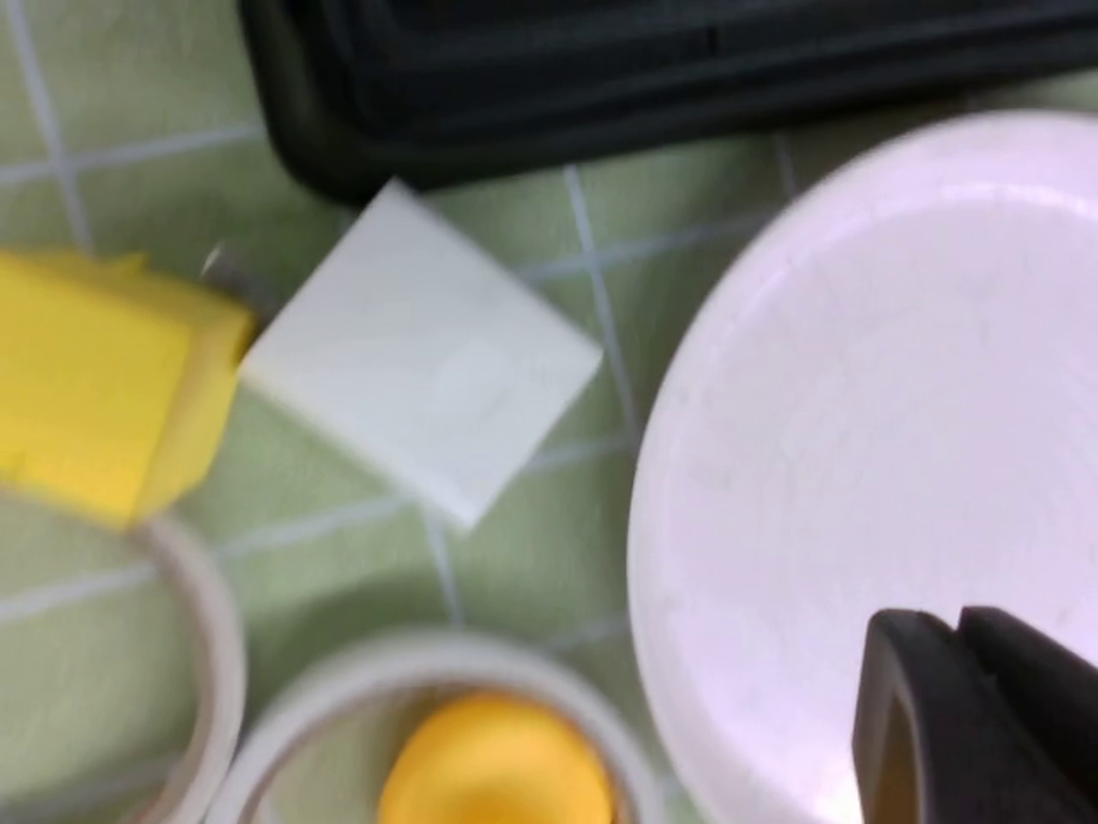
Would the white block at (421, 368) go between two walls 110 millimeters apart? yes
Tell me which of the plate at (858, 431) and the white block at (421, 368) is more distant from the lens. plate
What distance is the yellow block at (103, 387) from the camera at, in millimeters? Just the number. 181
